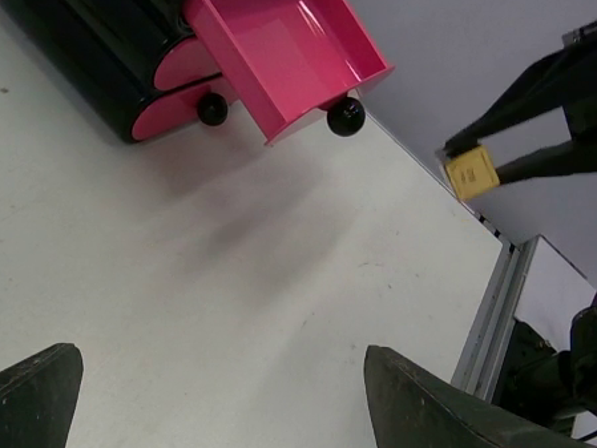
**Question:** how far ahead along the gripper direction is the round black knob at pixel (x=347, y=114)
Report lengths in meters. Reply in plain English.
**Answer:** The axial distance from the jaws to the round black knob at pixel (x=347, y=114) is 0.287 meters.

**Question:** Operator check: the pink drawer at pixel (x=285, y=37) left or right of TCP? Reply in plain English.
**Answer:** Compared with the jaws, the pink drawer at pixel (x=285, y=37) is off to the right.

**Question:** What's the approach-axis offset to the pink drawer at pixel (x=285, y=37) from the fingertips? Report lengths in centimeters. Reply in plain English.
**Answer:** Counting only the direction the gripper points, the pink drawer at pixel (x=285, y=37) is ahead of the jaw tips by 35.9 centimeters.

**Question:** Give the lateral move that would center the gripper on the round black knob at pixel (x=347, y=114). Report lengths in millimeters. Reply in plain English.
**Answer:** The sideways correction needed to align the end effector with the round black knob at pixel (x=347, y=114) is 88 millimeters right.

